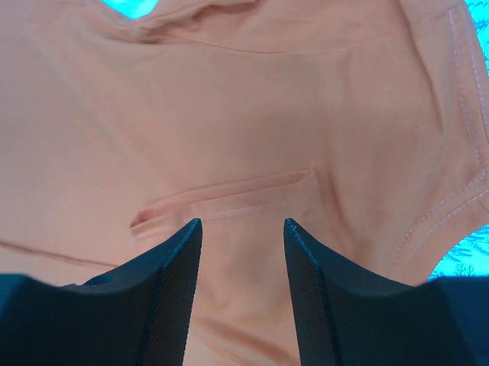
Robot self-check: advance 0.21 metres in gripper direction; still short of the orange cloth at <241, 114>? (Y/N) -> N.
